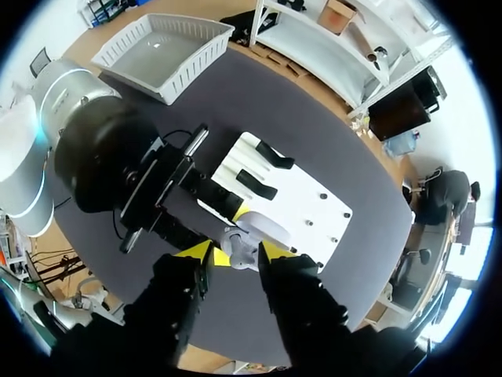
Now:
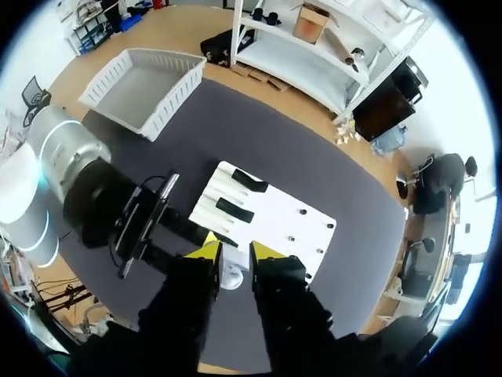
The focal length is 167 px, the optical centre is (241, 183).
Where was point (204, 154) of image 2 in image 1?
[225, 123]
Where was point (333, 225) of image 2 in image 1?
[350, 215]
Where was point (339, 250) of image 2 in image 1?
[351, 241]
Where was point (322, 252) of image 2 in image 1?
[336, 241]
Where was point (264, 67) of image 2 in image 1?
[284, 50]
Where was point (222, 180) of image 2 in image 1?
[244, 151]
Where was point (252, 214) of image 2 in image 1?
[274, 190]
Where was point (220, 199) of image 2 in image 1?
[242, 170]
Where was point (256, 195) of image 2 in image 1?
[278, 172]
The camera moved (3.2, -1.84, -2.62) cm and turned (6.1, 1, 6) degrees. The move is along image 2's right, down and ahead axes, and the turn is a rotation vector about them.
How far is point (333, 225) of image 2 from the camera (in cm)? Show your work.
In image 1: (350, 215)
Lens distortion: too large to triangulate
Depth ≈ 32.1 cm
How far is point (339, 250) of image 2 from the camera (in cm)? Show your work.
In image 1: (351, 241)
Lens distortion: too large to triangulate
Depth ≈ 32.4 cm
